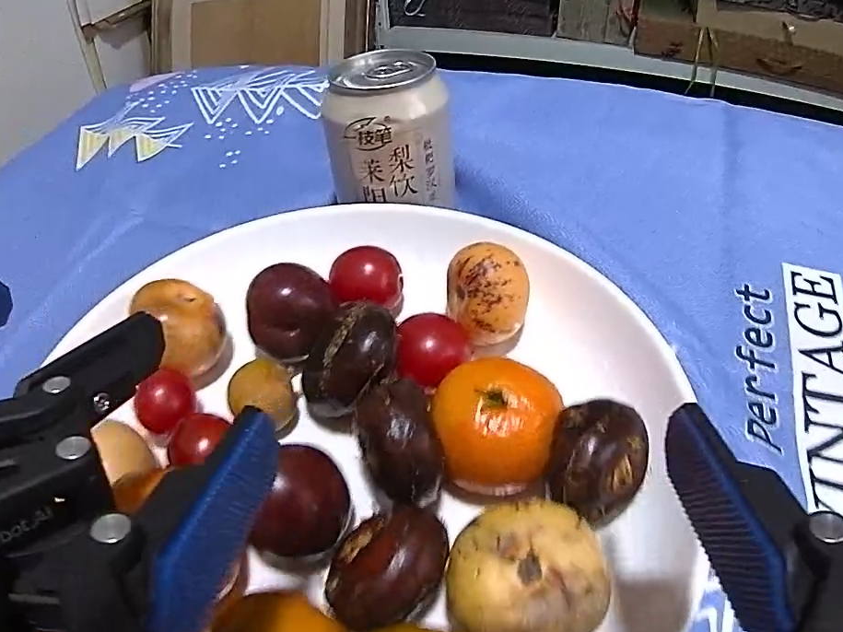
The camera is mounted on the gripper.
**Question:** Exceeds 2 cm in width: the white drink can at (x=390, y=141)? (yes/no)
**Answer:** Yes

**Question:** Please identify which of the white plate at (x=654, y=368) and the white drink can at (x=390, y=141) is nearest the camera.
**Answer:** The white plate

